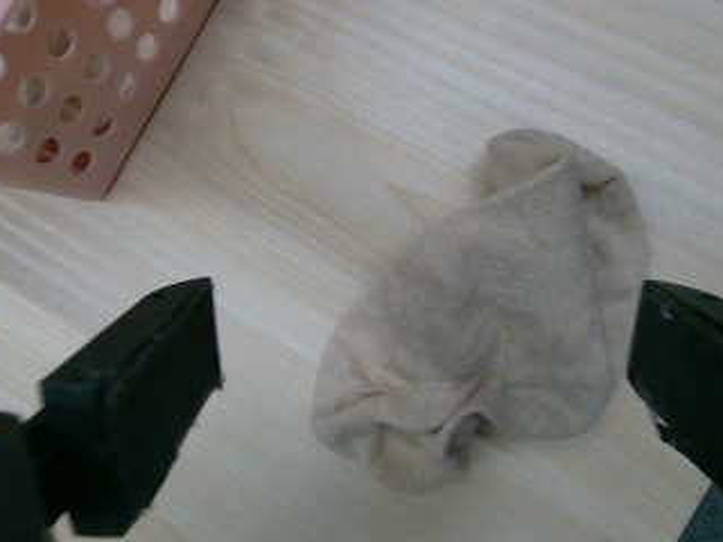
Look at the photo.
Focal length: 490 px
The spot at pixel (450,98) to the beige sock at (489,306), how far? Reply in plain English.

The vector from the spot at pixel (450,98) to the beige sock at (489,306) has a length of 0.076 m.

Let me check the distance from the spot at pixel (586,520) to the spot at pixel (134,385). Reply in plain English.

The vector from the spot at pixel (586,520) to the spot at pixel (134,385) has a length of 0.163 m.

Straight-line distance, the spot at pixel (690,64) to the spot at pixel (355,495)? Reply in plain English.

A straight line from the spot at pixel (690,64) to the spot at pixel (355,495) would be 0.191 m long.

what depth is the basket at (46,102) at
Reply in plain English.

The camera depth at the basket at (46,102) is 0.141 m.

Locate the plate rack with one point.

I don't see a plate rack.

